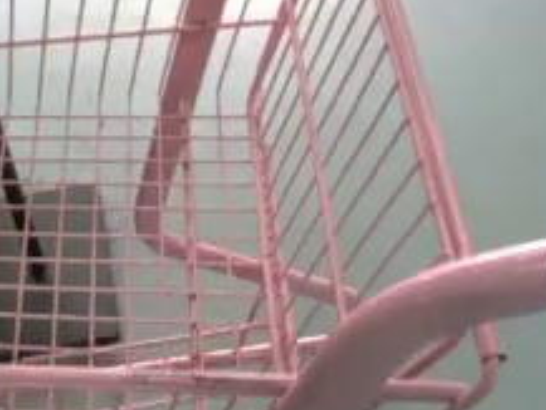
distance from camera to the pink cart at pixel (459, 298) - 0.25 m
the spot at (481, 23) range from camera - 1.74 m
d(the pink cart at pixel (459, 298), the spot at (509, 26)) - 1.58 m
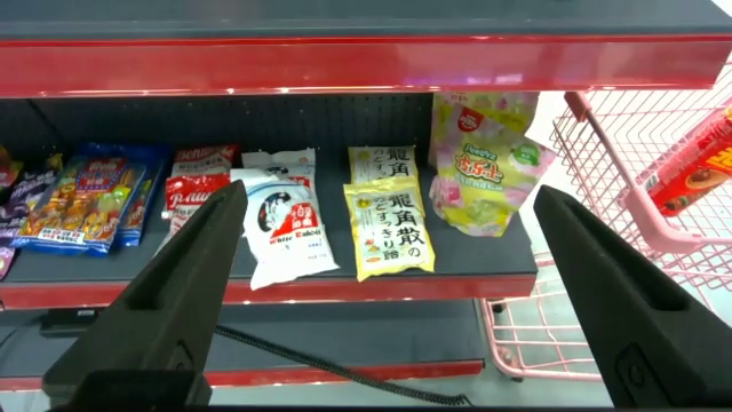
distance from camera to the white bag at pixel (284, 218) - 0.60 m
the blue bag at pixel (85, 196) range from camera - 0.64 m
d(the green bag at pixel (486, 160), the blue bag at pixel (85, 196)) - 0.67 m
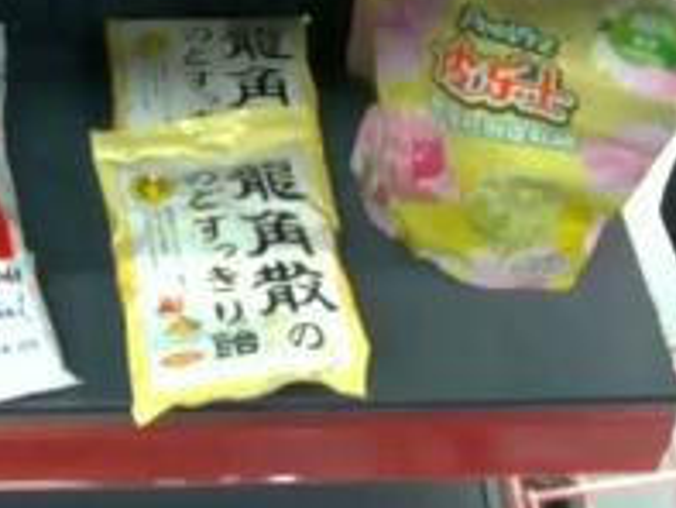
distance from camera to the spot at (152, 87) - 0.69 m
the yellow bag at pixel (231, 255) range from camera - 0.62 m
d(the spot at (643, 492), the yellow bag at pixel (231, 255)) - 0.66 m
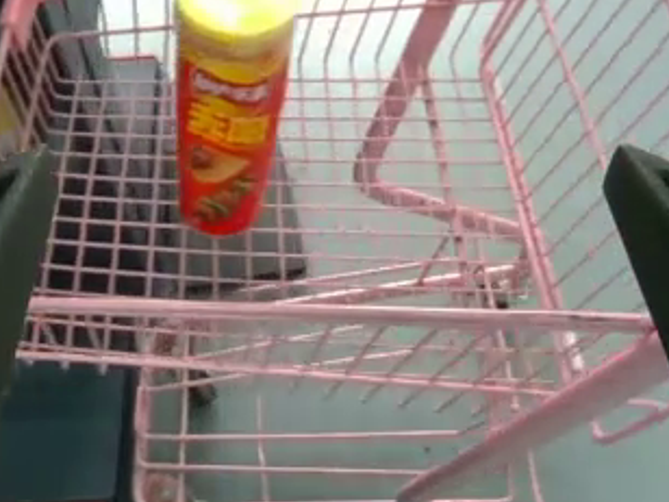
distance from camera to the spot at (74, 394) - 0.93 m
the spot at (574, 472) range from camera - 1.06 m
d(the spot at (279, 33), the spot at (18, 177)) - 0.28 m
